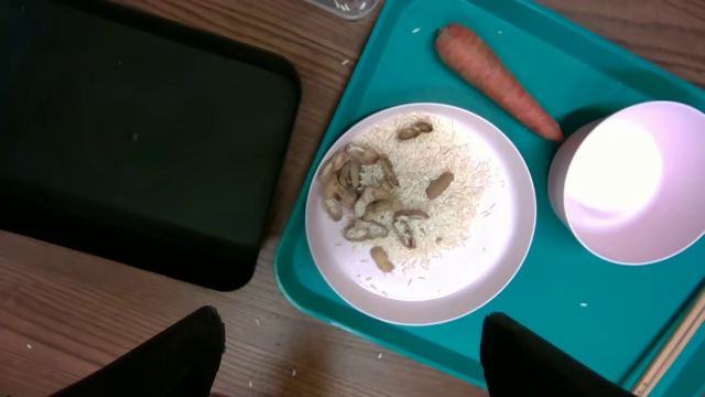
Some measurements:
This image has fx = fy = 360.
[request] Depth to pixel (371,350), please.
[a] 0.141 m [b] 0.340 m [c] 0.219 m [d] 0.528 m
[reply] b
[request] How distant is pixel (171,32) from pixel (616,28)?
[a] 0.351 m [b] 0.099 m [c] 0.186 m
[reply] a
[request] Is pixel (533,354) more in the foreground than pixel (171,32)?
[a] No [b] Yes
[reply] b
[request] So how far away from us is pixel (274,82) in this picture?
[a] 0.287 m [b] 0.555 m
[reply] a
[request] What's the camera's distance to pixel (180,129)?
[a] 0.870 m [b] 0.506 m [c] 0.294 m
[reply] c
